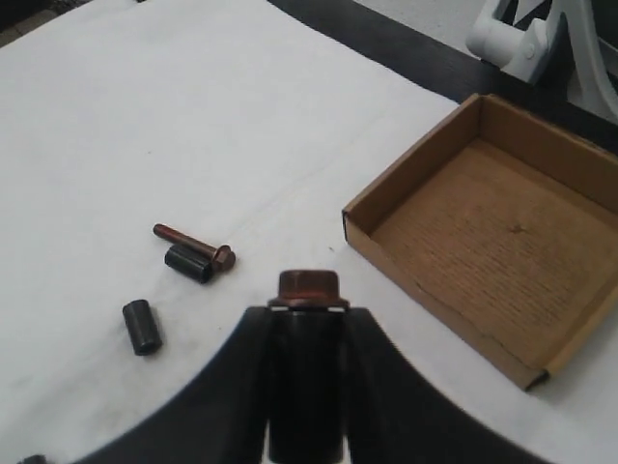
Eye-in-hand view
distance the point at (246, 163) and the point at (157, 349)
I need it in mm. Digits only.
173
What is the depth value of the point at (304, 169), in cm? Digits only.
41.0
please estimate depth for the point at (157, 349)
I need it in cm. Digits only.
33.0
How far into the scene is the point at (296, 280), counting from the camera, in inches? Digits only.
4.5
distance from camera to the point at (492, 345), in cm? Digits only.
28.6
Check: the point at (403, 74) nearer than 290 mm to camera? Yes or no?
no
